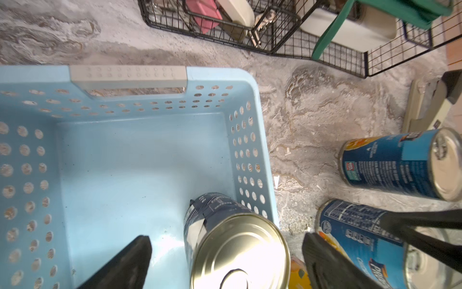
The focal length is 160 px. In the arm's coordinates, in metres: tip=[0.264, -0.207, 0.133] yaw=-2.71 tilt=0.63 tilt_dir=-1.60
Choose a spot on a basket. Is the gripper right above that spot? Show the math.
Basket: pixel (108, 161)
Where the gripper would land: (219, 228)
Gap right in the image: about -0.101 m
Gap up in the image: about 0.044 m
Image right, in the arm's axes = (cos(yaw), sin(yaw)) = (cos(-2.71), sin(-2.71)) = (-0.908, -0.418)
Image up, in the arm's axes = (-sin(yaw), cos(yaw)) = (0.418, -0.908)
Move = gap right * image right + gap up * image up = -0.101 * (-0.908, -0.418) + 0.044 * (0.418, -0.908) = (0.110, 0.002) m
New position = tip + move = (0.264, -0.207) + (0.110, 0.002) = (0.374, -0.205) m
Length of the move = sqrt(0.110^2 + 0.002^2) = 0.110 m
Lined up (within 0.02 m)? 0.110 >= 0.02, so no
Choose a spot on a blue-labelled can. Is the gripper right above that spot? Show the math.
Blue-labelled can: pixel (397, 265)
Where the gripper would land: (219, 228)
Gap right in the image: about 0.187 m
Gap up in the image: about -0.055 m
Image right, in the arm's axes = (cos(yaw), sin(yaw)) = (cos(-2.71), sin(-2.71)) = (-0.908, -0.418)
Image up, in the arm's axes = (-sin(yaw), cos(yaw)) = (0.418, -0.908)
Move = gap right * image right + gap up * image up = 0.187 * (-0.908, -0.418) + (-0.055) * (0.418, -0.908) = (-0.193, -0.028) m
New position = tip + move = (0.264, -0.207) + (-0.193, -0.028) = (0.071, -0.235) m
Length of the move = sqrt((-0.193)^2 + (-0.028)^2) = 0.195 m
Lined up (within 0.02 m)? 0.195 >= 0.02, so no
